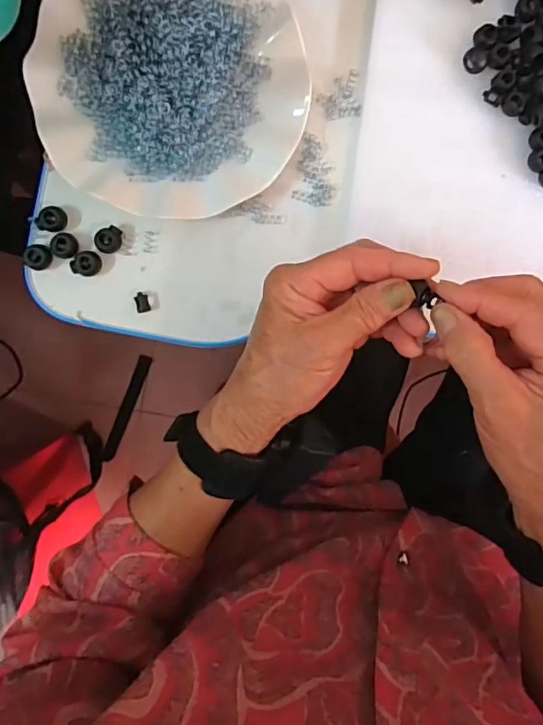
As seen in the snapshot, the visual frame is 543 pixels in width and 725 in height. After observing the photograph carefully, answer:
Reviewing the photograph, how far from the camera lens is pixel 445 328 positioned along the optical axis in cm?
26.6

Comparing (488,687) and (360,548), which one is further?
(360,548)

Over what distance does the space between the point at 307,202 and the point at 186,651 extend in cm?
29.0

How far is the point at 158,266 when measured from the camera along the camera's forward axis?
370 mm

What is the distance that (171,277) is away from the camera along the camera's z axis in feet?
1.22

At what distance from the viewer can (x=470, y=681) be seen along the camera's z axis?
0.32 metres

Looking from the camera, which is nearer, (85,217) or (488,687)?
(488,687)

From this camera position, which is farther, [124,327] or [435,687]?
[124,327]

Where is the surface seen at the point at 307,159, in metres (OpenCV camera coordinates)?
(0.027, -0.151, 0.360)

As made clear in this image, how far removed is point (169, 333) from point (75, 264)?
79 mm

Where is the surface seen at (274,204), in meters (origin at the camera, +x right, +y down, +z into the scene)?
(0.003, -0.118, 0.366)

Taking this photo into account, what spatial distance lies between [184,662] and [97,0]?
16.09 inches

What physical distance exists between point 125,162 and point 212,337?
0.446 ft

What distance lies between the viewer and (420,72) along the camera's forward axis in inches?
13.70

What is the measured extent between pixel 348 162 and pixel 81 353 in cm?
73.5

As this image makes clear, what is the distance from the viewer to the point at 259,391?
0.942 ft

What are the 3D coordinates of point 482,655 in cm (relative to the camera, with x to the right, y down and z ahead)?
(13.6, 18.5, 33.1)

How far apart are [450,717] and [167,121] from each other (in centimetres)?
39.4

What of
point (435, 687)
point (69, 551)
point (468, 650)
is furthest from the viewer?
point (69, 551)

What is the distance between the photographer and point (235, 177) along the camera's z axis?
35.1 centimetres

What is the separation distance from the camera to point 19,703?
0.907 feet

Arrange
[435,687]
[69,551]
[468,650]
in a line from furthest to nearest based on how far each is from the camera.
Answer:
[69,551]
[468,650]
[435,687]

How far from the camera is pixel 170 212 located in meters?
0.34
